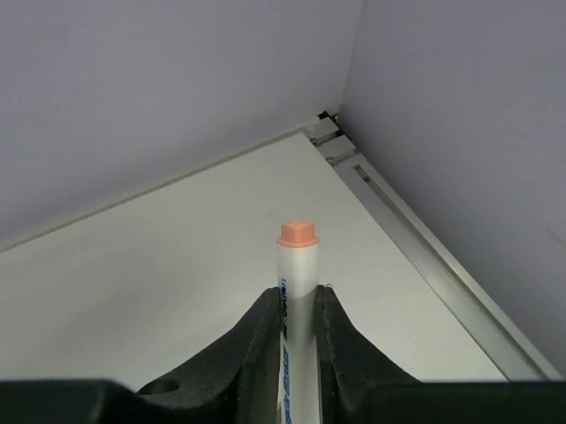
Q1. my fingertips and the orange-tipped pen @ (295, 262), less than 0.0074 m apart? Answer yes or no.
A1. No

